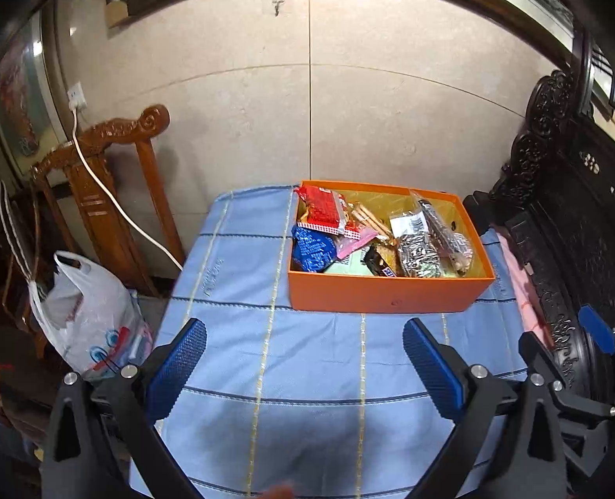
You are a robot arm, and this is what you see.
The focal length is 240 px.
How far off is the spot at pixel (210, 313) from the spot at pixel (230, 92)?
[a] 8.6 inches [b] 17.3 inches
[b] 17.3 inches
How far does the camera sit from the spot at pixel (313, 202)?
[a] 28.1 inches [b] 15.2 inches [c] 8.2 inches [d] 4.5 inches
[b] 15.2 inches
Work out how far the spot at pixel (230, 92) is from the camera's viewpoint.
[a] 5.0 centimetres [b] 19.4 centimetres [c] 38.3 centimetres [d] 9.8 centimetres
[c] 38.3 centimetres
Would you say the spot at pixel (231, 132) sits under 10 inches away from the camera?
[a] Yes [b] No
[b] No
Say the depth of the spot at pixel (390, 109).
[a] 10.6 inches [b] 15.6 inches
[b] 15.6 inches
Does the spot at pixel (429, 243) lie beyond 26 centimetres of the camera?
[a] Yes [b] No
[a] Yes
